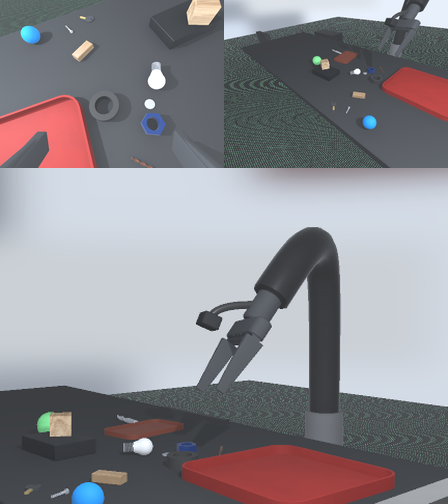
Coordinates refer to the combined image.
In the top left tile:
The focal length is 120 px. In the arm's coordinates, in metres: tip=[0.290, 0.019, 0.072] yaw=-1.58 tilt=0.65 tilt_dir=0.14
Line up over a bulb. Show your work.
Bulb: at (156, 77)
Where the gripper would land if it went straight down: (118, 139)
Gap right in the picture ≈ 0.069 m
Gap up in the picture ≈ 0.098 m
Picture right, in the arm's axes = (cos(yaw), sin(yaw)) = (cos(-1.58), sin(-1.58)) = (-0.009, -1.000)
Picture up, in the arm's axes = (-sin(yaw), cos(yaw)) = (1.000, -0.009)
Move = gap right × picture right + gap up × picture up = 0.069 × (-0.009, -1.000) + 0.098 × (1.000, -0.009) = (0.097, -0.070) m
New position = tip + move = (0.290, 0.019) + (0.097, -0.070) = (0.387, -0.051) m
Distance to move = √(0.097² + (-0.070)²) = 0.120 m
Lined up before the move (within 0.02 m)? 0.120 ≥ 0.02, so no
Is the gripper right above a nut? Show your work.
Nut: at (158, 121)
Where the gripper would land if it went straight down: (118, 139)
Gap right in the picture ≈ 0.066 m
Gap up in the picture ≈ 0.027 m
Picture right, in the arm's axes = (cos(yaw), sin(yaw)) = (cos(-1.58), sin(-1.58)) = (-0.009, -1.000)
Picture up, in the arm's axes = (-sin(yaw), cos(yaw)) = (1.000, -0.009)
Move = gap right × picture right + gap up × picture up = 0.066 × (-0.009, -1.000) + 0.027 × (1.000, -0.009) = (0.026, -0.066) m
New position = tip + move = (0.290, 0.019) + (0.026, -0.066) = (0.316, -0.047) m
Distance to move = √(0.026² + (-0.066)²) = 0.071 m
Lined up (within 0.02 m)? 0.071 ≥ 0.02, so no
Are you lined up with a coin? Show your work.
Coin: at (149, 104)
Where the gripper would land if it went straight down: (118, 139)
Gap right in the picture ≈ 0.057 m
Gap up in the picture ≈ 0.058 m
Picture right, in the arm's axes = (cos(yaw), sin(yaw)) = (cos(-1.58), sin(-1.58)) = (-0.009, -1.000)
Picture up, in the arm's axes = (-sin(yaw), cos(yaw)) = (1.000, -0.009)
Move = gap right × picture right + gap up × picture up = 0.057 × (-0.009, -1.000) + 0.058 × (1.000, -0.009) = (0.057, -0.058) m
New position = tip + move = (0.290, 0.019) + (0.057, -0.058) = (0.347, -0.039) m
Distance to move = √(0.057² + (-0.058)²) = 0.081 m
Lined up (within 0.02 m)? 0.081 ≥ 0.02, so no
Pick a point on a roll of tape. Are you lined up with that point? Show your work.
Roll of tape: at (98, 99)
Where the gripper would land if it went straight down: (118, 139)
Gap right in the picture ≈ -0.034 m
Gap up in the picture ≈ 0.067 m
Picture right, in the arm's axes = (cos(yaw), sin(yaw)) = (cos(-1.58), sin(-1.58)) = (-0.009, -1.000)
Picture up, in the arm's axes = (-sin(yaw), cos(yaw)) = (1.000, -0.009)
Move = gap right × picture right + gap up × picture up = -0.034 × (-0.009, -1.000) + 0.067 × (1.000, -0.009) = (0.067, 0.033) m
New position = tip + move = (0.290, 0.019) + (0.067, 0.033) = (0.357, 0.052) m
Distance to move = √(0.067² + 0.033²) = 0.075 m
Lined up (within 0.02 m)? 0.075 ≥ 0.02, so no
